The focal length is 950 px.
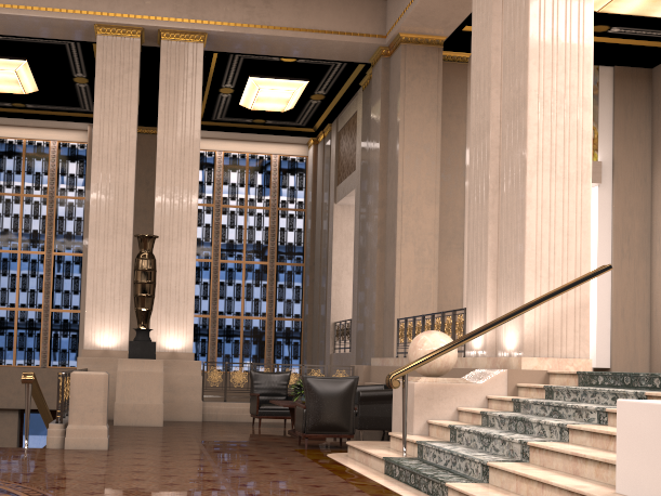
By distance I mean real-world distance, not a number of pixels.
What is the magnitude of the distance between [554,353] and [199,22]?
29.2 feet

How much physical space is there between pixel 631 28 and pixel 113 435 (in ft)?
34.2

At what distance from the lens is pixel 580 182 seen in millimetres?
9849

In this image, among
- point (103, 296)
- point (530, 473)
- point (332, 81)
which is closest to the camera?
point (530, 473)

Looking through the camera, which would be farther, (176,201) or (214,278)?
(214,278)

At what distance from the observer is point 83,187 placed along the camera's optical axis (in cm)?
2246

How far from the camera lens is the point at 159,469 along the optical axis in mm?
8159

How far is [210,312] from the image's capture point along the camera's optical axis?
22.7 metres

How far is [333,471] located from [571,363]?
276 cm

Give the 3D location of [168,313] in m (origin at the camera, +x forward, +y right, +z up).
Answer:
(15.25, -2.62, -1.06)

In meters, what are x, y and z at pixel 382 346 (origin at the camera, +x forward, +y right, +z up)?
(15.86, 0.86, -1.64)

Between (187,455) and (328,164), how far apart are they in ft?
42.4

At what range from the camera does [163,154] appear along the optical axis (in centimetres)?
1554

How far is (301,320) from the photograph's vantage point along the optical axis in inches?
909

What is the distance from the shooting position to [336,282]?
20720 mm

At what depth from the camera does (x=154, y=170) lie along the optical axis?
2218 centimetres

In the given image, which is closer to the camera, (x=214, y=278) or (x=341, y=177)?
(x=341, y=177)

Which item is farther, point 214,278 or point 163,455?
point 214,278

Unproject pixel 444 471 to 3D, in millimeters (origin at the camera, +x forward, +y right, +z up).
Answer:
(7405, 886, -1747)

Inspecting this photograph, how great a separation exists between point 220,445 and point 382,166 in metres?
6.92

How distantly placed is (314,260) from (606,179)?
25.6 ft

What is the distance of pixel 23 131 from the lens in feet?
73.1

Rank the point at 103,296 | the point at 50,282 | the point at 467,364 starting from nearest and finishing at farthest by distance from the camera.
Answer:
the point at 467,364
the point at 103,296
the point at 50,282
